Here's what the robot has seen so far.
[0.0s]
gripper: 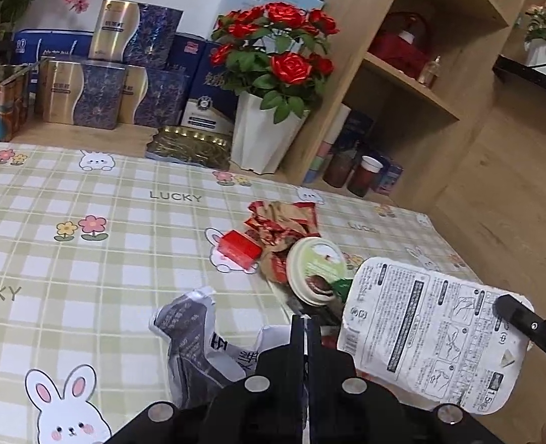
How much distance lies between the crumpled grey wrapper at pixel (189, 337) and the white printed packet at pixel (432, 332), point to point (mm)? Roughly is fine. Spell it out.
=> One hundred ninety-six millimetres.
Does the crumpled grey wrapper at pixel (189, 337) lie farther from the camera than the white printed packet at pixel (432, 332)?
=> Nope.
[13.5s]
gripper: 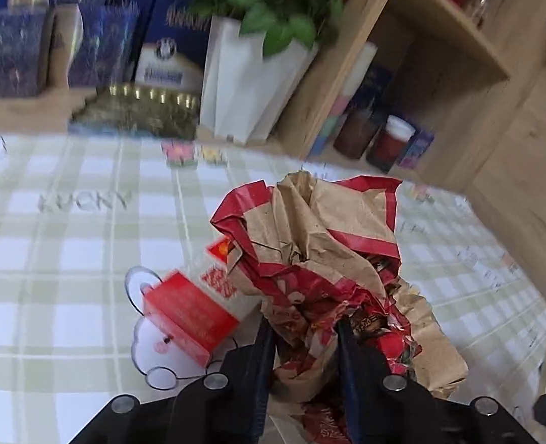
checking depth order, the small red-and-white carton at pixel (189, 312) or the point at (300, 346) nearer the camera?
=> The point at (300, 346).
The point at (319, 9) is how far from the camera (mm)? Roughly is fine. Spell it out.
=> Three hundred forty-two millimetres.
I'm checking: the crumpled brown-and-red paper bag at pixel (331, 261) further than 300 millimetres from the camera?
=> Nope.
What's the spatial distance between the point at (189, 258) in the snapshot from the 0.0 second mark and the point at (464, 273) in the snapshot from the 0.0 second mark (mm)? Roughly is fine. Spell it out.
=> Seven hundred one millimetres.
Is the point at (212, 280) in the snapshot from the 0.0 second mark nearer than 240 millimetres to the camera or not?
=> Nope.
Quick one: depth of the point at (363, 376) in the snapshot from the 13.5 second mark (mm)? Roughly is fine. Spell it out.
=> Seventy-eight millimetres.
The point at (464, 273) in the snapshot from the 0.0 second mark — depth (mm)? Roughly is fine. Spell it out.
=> Seven hundred twelve millimetres.
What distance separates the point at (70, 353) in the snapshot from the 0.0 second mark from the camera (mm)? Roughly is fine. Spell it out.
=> Two hundred thirty millimetres.
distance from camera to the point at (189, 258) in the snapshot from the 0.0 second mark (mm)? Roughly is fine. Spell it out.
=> Four hundred three millimetres.
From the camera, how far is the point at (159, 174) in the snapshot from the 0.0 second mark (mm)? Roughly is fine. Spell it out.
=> Five hundred forty-nine millimetres.
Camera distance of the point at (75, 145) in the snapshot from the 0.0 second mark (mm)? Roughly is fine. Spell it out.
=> Five hundred eighty-five millimetres.
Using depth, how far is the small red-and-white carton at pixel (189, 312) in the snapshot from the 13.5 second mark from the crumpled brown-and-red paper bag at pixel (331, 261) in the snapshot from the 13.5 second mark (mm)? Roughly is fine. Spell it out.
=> One hundred seven millimetres.
